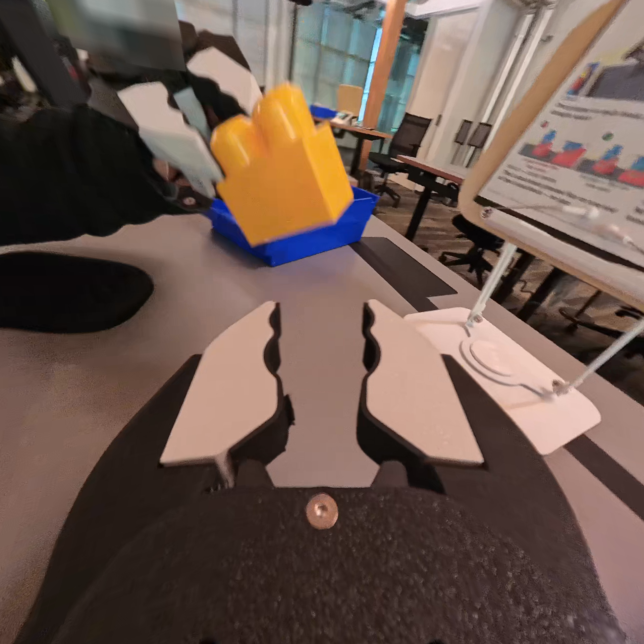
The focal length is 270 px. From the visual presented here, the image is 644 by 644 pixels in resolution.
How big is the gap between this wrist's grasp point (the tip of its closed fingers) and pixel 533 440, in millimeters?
291

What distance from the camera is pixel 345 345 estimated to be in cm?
34.3

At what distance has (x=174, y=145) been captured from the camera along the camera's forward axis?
0.148m

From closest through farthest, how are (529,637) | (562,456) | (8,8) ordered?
(529,637) < (562,456) < (8,8)

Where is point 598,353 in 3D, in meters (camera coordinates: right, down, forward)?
(1.720, 0.197, 1.682)

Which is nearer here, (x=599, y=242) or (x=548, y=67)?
(x=599, y=242)

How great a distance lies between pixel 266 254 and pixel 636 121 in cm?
41.8

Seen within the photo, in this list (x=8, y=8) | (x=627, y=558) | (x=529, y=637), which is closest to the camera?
(x=529, y=637)

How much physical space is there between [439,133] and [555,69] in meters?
5.305

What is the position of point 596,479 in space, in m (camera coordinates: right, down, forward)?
(0.268, 0.154, 0.264)

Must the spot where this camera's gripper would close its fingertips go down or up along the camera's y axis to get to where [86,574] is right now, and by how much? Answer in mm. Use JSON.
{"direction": "down", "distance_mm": 51}

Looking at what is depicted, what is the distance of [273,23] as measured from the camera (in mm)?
4995

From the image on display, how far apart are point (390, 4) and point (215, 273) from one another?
495.4 centimetres

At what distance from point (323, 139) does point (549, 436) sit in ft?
1.175

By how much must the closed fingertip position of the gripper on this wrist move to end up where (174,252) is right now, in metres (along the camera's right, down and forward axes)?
(-0.239, -0.103, 0.293)

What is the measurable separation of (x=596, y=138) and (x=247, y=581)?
16.29 inches

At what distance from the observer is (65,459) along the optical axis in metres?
0.192

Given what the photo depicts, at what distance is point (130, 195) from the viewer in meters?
0.261

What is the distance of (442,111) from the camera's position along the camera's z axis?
431.7 centimetres

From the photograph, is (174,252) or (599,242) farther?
(174,252)

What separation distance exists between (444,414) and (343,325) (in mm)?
302

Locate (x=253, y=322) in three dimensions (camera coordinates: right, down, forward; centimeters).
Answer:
(-2.8, 0.0, 10.9)

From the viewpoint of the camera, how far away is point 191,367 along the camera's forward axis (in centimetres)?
8.7

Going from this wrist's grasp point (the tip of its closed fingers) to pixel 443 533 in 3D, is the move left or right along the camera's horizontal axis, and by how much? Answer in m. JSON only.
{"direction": "right", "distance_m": 0.021}

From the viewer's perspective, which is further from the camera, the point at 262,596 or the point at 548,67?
the point at 548,67

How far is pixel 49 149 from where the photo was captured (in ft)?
0.764

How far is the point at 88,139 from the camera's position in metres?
0.230
